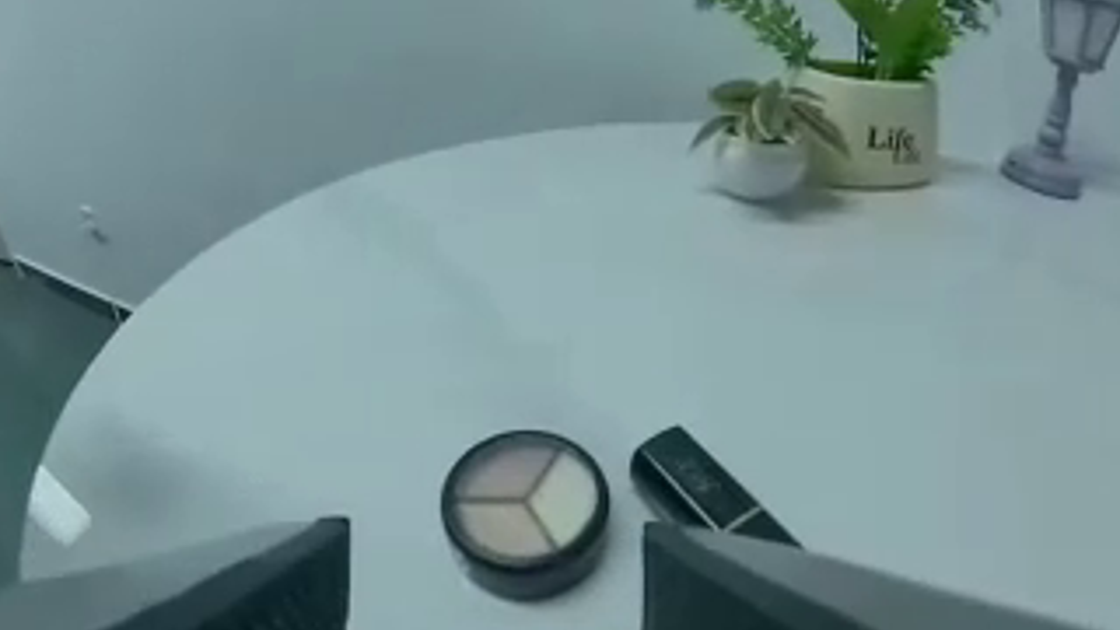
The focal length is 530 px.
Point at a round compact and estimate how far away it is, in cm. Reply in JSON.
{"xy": [526, 512], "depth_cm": 14.4}
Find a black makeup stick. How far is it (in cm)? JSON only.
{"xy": [708, 498], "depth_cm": 13.5}
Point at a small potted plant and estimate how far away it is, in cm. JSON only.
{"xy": [876, 96], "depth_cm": 31.3}
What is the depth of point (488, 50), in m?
0.611
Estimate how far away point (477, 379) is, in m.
0.219
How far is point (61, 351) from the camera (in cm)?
154.4
